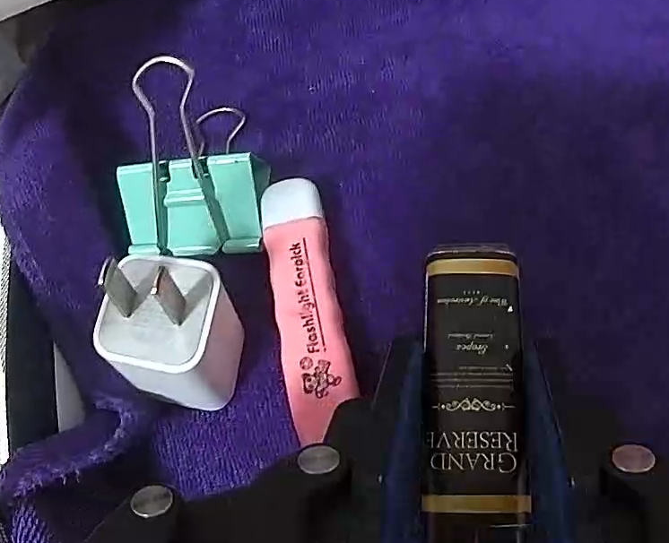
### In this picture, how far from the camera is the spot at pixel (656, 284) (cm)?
12.6 cm.

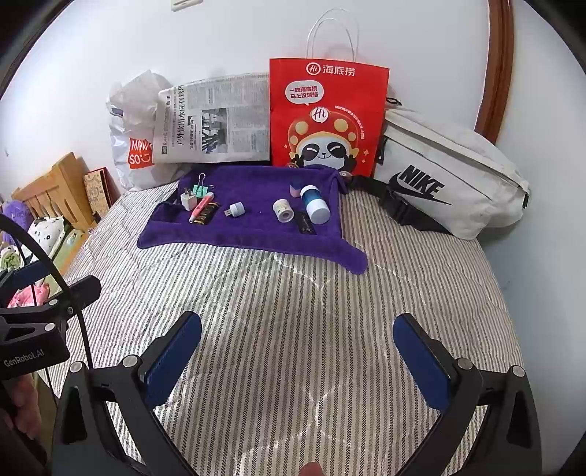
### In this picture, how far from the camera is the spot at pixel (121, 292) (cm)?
28.3 cm.

